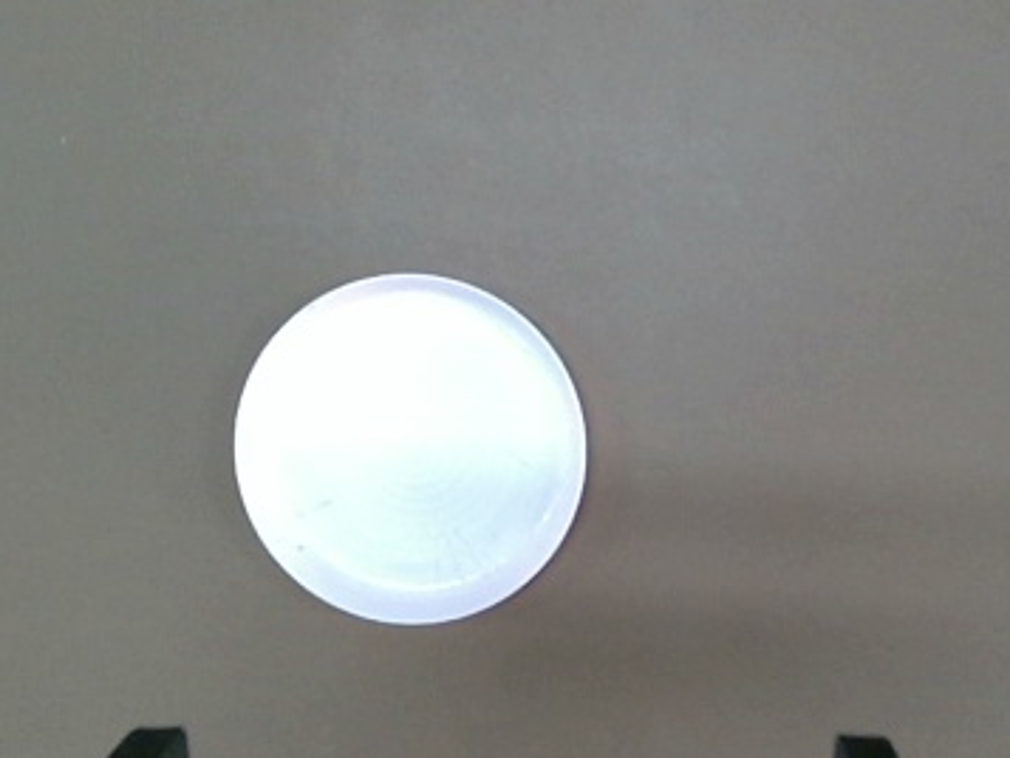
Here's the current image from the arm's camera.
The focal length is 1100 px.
**The white plate: how wide? I need it in cm. Digits only.**
18.5

